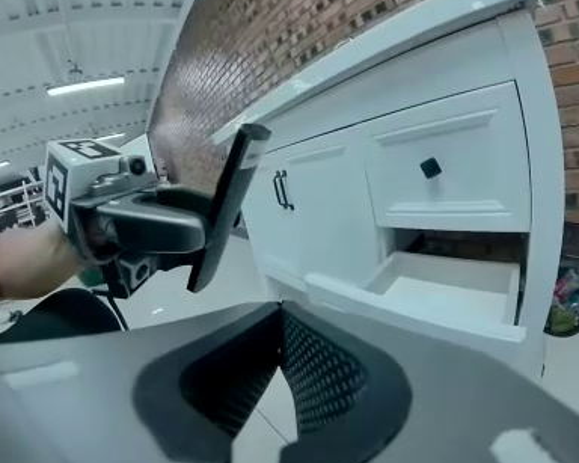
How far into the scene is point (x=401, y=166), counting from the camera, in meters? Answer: 0.38
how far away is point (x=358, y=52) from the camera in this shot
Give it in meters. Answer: 0.31
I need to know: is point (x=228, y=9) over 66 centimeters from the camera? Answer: Yes.
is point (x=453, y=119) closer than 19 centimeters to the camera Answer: No.
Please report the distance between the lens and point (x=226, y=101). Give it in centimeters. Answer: 164
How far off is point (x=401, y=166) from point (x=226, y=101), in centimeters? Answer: 174
